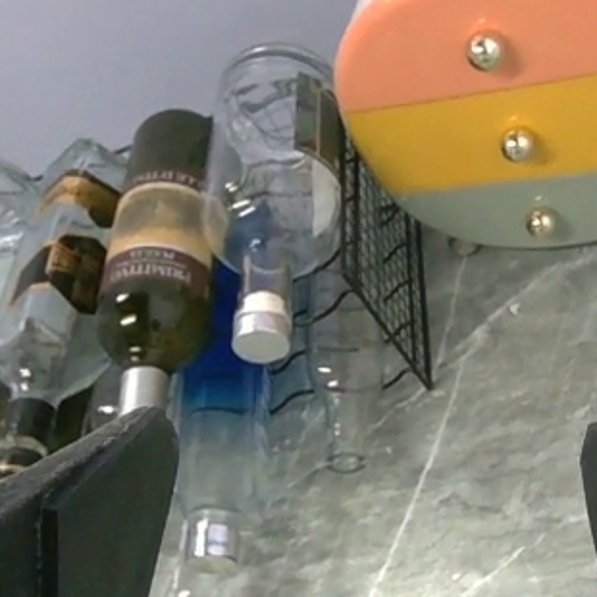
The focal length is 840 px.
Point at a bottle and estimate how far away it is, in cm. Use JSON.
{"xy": [158, 257], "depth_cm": 53.2}
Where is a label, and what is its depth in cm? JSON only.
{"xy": [68, 264], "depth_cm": 57.0}
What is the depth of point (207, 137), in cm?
62.0
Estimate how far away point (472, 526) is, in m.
0.546
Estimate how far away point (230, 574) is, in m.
0.589
